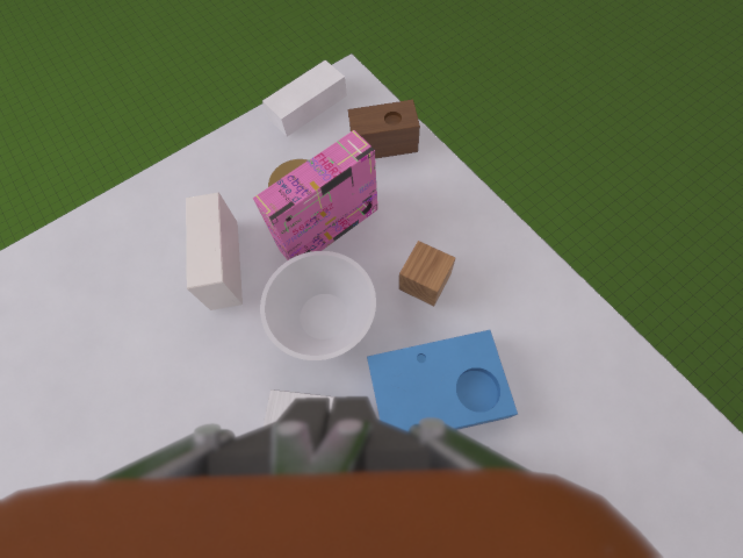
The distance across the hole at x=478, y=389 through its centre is 0.03 m.
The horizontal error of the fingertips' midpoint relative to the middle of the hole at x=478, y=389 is 0.09 m.
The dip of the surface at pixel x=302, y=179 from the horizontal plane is 0 degrees.
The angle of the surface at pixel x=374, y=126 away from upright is 89 degrees.
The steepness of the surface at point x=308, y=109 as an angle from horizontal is 89 degrees.
